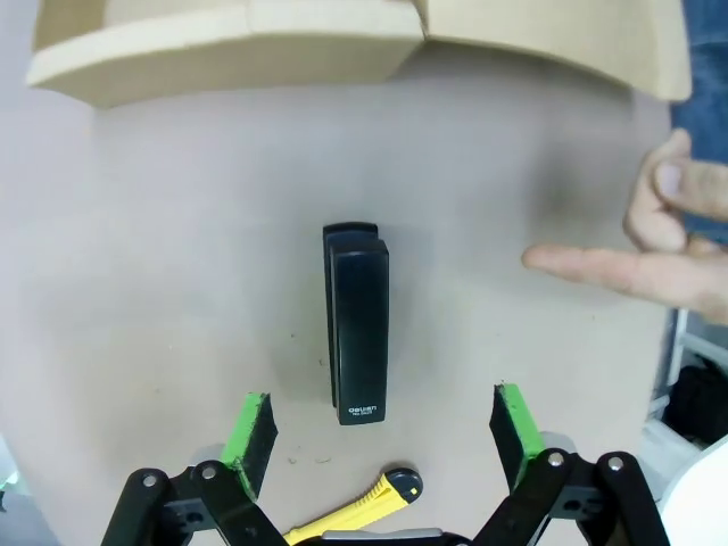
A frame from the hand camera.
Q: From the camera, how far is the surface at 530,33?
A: 159 millimetres
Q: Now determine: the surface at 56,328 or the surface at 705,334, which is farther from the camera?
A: the surface at 705,334
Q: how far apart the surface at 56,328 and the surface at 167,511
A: 226 millimetres
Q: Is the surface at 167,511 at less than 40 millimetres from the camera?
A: no
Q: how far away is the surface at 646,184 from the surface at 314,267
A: 187 millimetres
